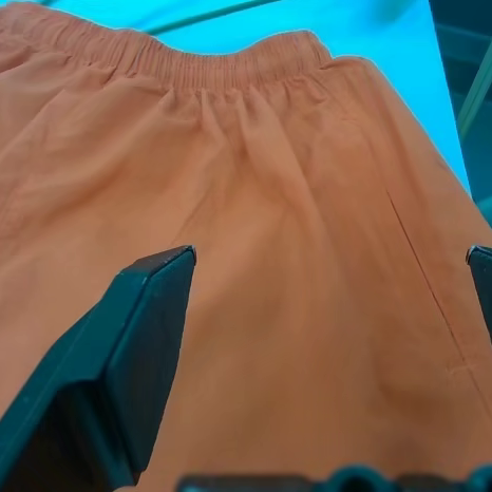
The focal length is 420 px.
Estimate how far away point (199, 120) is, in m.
0.242
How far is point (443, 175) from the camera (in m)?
0.198
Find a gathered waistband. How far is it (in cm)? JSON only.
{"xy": [287, 54], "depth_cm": 26.1}
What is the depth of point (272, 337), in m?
0.172
